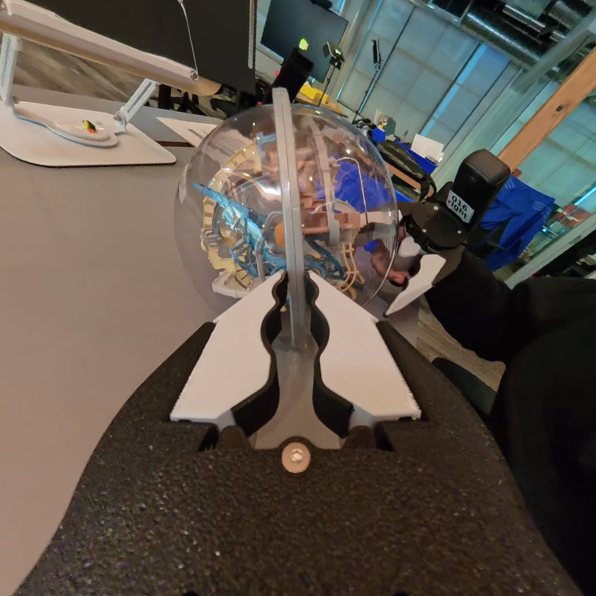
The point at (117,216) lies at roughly 29.9 cm from the camera.
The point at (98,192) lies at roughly 31.3 cm from the camera.
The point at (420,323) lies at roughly 199.7 cm from the camera.
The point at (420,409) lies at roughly 6.5 cm from the camera.
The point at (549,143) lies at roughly 480.7 cm from the camera.
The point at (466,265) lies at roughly 40.5 cm from the camera.
